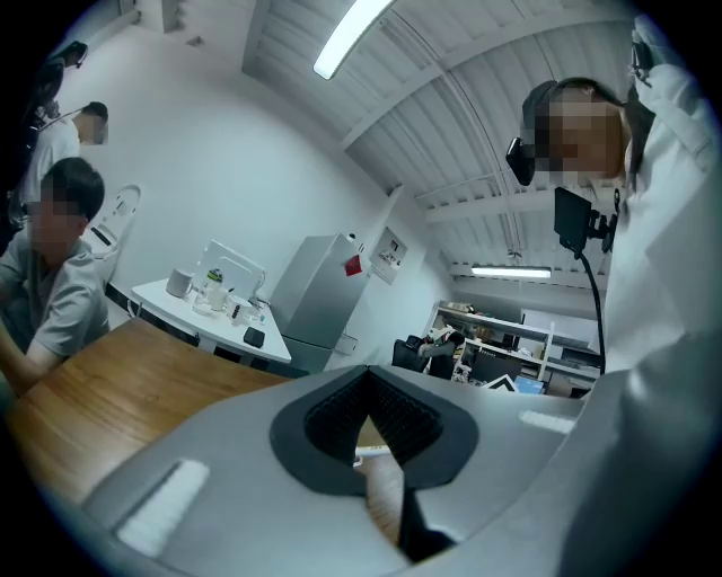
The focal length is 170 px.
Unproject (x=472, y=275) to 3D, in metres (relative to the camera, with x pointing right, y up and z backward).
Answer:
(2.304, 0.200, -3.224)

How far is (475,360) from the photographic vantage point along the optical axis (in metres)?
1.919

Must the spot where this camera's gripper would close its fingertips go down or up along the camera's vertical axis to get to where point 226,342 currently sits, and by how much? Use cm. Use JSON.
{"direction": "down", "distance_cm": 13.2}

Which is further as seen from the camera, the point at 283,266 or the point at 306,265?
the point at 283,266

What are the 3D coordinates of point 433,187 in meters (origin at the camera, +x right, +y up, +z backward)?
(0.947, 1.305, -1.993)

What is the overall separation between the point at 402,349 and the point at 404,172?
7.526 ft

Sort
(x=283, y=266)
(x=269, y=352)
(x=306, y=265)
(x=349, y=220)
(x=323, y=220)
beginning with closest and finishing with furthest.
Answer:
1. (x=269, y=352)
2. (x=306, y=265)
3. (x=283, y=266)
4. (x=323, y=220)
5. (x=349, y=220)

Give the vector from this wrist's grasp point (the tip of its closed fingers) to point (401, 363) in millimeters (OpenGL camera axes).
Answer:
(455, -901, -1816)

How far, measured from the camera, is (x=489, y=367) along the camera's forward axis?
174.0cm

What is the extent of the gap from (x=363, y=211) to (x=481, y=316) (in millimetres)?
2459

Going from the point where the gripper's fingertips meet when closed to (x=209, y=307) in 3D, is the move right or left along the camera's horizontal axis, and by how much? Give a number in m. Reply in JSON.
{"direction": "left", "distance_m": 0.598}

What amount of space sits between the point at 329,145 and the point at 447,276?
3.144 metres

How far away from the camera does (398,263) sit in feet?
7.163

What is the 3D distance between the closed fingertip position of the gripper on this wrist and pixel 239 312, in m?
0.701

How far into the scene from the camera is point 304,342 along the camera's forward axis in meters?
1.184

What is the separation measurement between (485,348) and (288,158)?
3549mm

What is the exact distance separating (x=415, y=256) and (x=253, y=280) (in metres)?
2.113

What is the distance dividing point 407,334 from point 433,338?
4.266 ft

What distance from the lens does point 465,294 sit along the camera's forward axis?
132.79 inches

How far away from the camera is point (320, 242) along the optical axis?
130.8cm

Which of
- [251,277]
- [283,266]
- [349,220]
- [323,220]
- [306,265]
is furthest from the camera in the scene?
[349,220]

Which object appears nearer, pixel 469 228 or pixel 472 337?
pixel 469 228

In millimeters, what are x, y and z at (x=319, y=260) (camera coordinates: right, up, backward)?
(-305, 172, -1177)

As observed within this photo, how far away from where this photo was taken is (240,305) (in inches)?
23.36

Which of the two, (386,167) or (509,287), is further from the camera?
(509,287)

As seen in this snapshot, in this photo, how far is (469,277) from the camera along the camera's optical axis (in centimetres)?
344.6

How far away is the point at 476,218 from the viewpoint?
6.739ft
